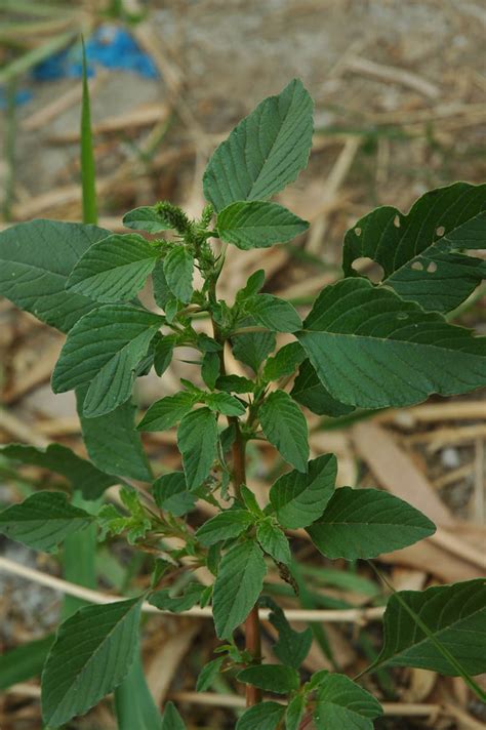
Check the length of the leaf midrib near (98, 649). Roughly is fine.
71 mm
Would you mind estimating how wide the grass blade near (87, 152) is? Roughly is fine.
7 mm
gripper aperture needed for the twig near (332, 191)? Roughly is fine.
11 mm
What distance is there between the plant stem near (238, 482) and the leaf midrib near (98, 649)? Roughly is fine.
106 mm
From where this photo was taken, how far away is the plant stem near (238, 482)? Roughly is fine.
723 mm
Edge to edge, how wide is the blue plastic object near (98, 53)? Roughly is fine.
42 mm
